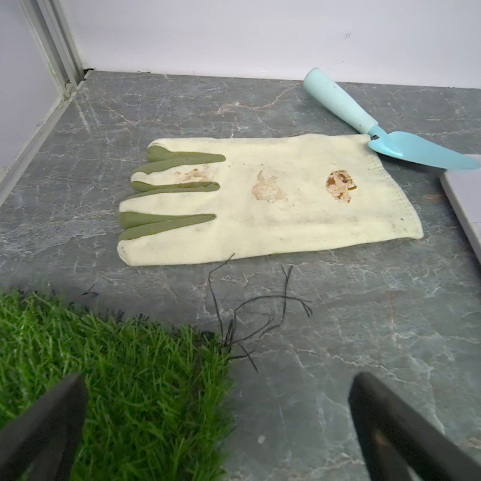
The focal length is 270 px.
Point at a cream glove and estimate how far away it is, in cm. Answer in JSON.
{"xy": [262, 195], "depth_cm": 24.9}
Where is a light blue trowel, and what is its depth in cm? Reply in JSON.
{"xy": [409, 145], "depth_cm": 28.7}
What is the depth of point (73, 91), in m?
0.37
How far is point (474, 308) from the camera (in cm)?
19.7
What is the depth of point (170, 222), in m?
0.23
